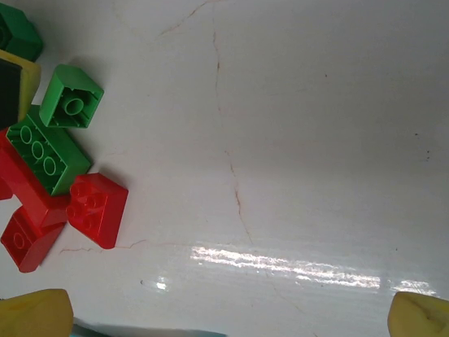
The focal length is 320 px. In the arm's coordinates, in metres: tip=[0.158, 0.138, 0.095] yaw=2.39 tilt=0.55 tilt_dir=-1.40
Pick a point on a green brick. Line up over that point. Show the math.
Green brick: at (57, 159)
Where the gripper would land: (300, 235)
Error right in the picture ≈ -0.162 m
Error up in the picture ≈ 0.037 m
Picture right, in the arm's axes = (cos(yaw), sin(yaw)) = (cos(2.39), sin(2.39)) = (-0.731, 0.683)
Picture up, in the arm's axes = (-sin(yaw), cos(yaw)) = (-0.683, -0.731)
Move = error right · picture right + error up · picture up = -0.162 · (-0.731, 0.683) + 0.037 · (-0.683, -0.731) = (0.093, -0.138) m
Target = tip + move = (0.158, 0.138) + (0.093, -0.138) = (0.251, 0.000) m
Length of the move = √(0.093² + (-0.138)²) = 0.166 m
Lined up before the move (within 0.02 m)? 0.166 ≥ 0.02, so no
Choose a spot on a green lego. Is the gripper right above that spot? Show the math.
Green lego: at (73, 96)
Where the gripper would land: (300, 235)
Error right in the picture ≈ -0.148 m
Error up in the picture ≈ 0.079 m
Picture right, in the arm's axes = (cos(yaw), sin(yaw)) = (cos(2.39), sin(2.39)) = (-0.731, 0.683)
Picture up, in the arm's axes = (-sin(yaw), cos(yaw)) = (-0.683, -0.731)
Move = error right · picture right + error up · picture up = -0.148 · (-0.731, 0.683) + 0.079 · (-0.683, -0.731) = (0.054, -0.159) m
Target = tip + move = (0.158, 0.138) + (0.054, -0.159) = (0.212, -0.021) m
Length of the move = √(0.054² + (-0.159)²) = 0.168 m
Lined up (within 0.02 m)? 0.168 ≥ 0.02, so no
